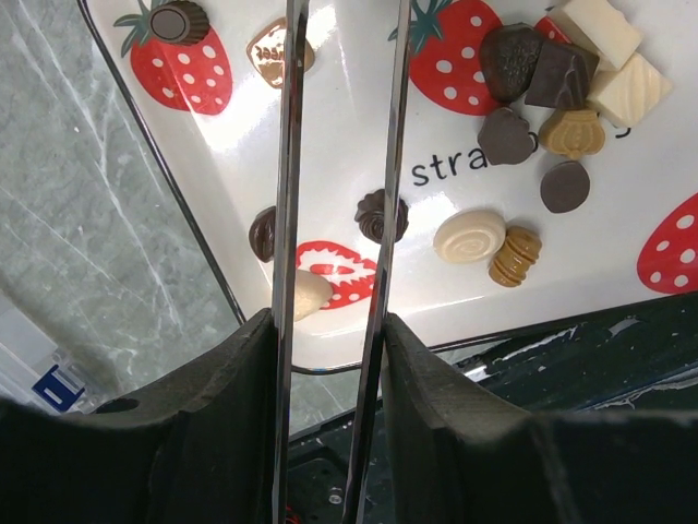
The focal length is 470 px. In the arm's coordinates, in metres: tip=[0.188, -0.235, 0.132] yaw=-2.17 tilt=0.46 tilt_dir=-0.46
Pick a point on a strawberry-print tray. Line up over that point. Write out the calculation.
Strawberry-print tray: at (693, 223)
Spot straight below the gripper: (355, 206)
Offset right in the image ≈ 0.177 m
Offset up in the image ≈ -0.002 m
Image right, in the arm's axes = (cos(yaw), sin(yaw)) = (cos(-2.17), sin(-2.17)) = (-0.564, -0.826)
Image up, in the arm's axes = (-sin(yaw), cos(yaw)) = (0.826, -0.564)
Move = offset right × image right + offset up × image up = 0.177 × (-0.564, -0.826) + (-0.002) × (0.826, -0.564) = (-0.101, -0.145) m
New position = tip + move = (0.188, -0.235) + (-0.101, -0.145) = (0.087, -0.380) m
Distance to move = √((-0.101)² + (-0.145)²) = 0.177 m
Lined up before moving (within 0.02 m)? 0.177 ≥ 0.02, so no
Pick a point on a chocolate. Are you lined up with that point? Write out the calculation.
Chocolate: at (509, 49)
Spot straight below the gripper: (355, 206)
Offset right in the image ≈ 0.067 m
Offset up in the image ≈ 0.079 m
Image right, in the arm's axes = (cos(yaw), sin(yaw)) = (cos(-2.17), sin(-2.17)) = (-0.564, -0.826)
Image up, in the arm's axes = (-sin(yaw), cos(yaw)) = (0.826, -0.564)
Move = offset right × image right + offset up × image up = 0.067 × (-0.564, -0.826) + 0.079 × (0.826, -0.564) = (0.027, -0.100) m
New position = tip + move = (0.188, -0.235) + (0.027, -0.100) = (0.215, -0.335) m
Distance to move = √(0.027² + (-0.100)²) = 0.104 m
Lined up (within 0.02 m)? 0.104 ≥ 0.02, so no
